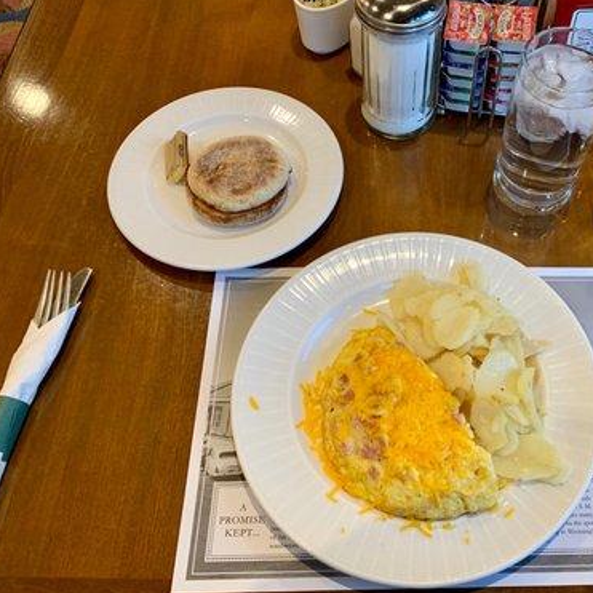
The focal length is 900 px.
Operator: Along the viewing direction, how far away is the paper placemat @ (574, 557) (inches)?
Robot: Roughly 23.3 in
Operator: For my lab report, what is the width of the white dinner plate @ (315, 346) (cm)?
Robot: Roughly 25.2 cm
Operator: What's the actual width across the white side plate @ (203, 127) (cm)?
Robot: Roughly 19.0 cm
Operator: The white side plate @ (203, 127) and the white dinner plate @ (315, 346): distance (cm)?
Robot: Roughly 24.1 cm
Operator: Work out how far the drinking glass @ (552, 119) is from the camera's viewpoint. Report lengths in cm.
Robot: Roughly 67.5 cm
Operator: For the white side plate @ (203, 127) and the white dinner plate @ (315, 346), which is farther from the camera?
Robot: The white side plate
